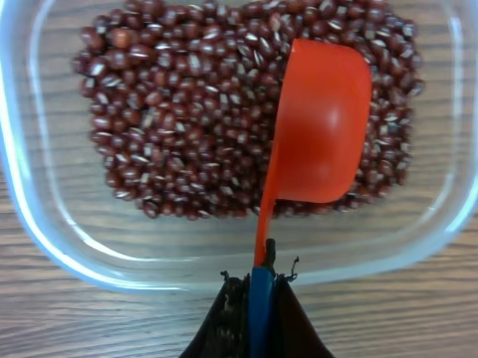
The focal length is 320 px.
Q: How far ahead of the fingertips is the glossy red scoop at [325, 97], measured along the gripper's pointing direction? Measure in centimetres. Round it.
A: About 4 centimetres
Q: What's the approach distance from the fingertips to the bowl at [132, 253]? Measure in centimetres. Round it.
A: About 7 centimetres
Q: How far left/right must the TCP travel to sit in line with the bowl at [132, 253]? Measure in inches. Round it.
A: Left 3 inches
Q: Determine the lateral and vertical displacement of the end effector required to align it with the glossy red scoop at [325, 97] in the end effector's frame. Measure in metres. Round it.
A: Right 0.02 metres, then up 0.05 metres
